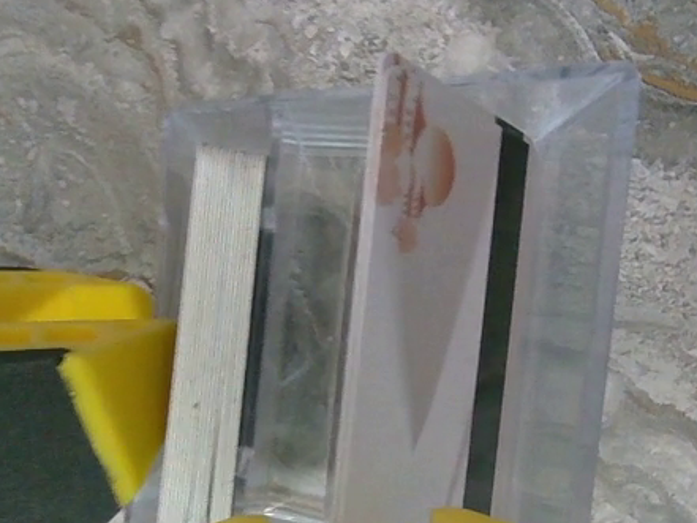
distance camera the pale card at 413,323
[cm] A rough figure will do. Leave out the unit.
10

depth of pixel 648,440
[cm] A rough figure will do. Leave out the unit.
15

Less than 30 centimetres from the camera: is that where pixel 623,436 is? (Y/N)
Y

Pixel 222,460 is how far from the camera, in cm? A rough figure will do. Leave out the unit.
13

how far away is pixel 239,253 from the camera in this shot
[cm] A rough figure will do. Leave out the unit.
13

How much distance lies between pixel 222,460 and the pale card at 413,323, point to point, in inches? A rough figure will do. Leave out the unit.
2

